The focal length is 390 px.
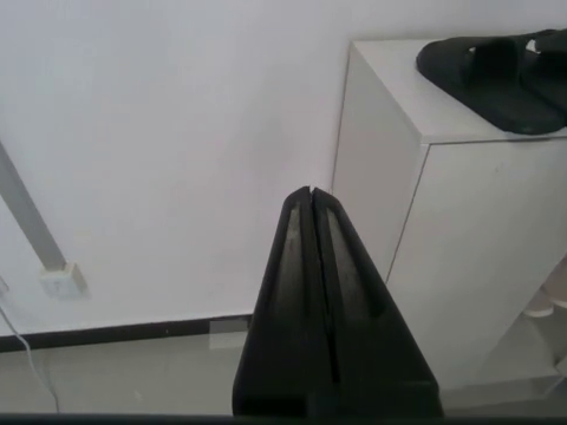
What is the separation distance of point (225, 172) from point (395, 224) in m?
0.338

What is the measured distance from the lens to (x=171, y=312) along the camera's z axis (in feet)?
2.988

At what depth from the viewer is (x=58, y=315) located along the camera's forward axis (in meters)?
0.867

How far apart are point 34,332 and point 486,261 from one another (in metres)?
0.957

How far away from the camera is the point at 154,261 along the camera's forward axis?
0.789 m

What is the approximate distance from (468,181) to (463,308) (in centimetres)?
25.5

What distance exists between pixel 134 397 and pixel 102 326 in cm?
18.0

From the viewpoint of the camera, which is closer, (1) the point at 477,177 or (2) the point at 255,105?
(1) the point at 477,177

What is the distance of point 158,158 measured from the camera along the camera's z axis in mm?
633

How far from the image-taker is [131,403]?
87.0cm

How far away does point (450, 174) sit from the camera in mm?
369

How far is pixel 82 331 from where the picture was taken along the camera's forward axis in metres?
0.912

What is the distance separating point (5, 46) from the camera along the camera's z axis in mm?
495

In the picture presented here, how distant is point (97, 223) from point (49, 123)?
204mm

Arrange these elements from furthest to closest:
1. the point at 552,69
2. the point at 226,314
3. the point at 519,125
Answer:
the point at 226,314 > the point at 552,69 > the point at 519,125

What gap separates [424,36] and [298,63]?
0.607 ft

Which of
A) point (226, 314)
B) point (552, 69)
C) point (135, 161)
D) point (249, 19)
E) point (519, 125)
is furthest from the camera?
point (226, 314)

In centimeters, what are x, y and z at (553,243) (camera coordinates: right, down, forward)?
(33.2, 3.9, 47.8)

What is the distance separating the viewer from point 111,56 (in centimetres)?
51.9

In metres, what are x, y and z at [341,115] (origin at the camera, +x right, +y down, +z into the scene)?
(0.092, -0.153, 0.614)

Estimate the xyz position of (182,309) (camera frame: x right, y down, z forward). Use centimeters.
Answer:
(-23.8, 23.0, 91.3)

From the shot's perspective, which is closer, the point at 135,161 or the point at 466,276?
the point at 466,276

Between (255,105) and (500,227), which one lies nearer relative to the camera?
(500,227)
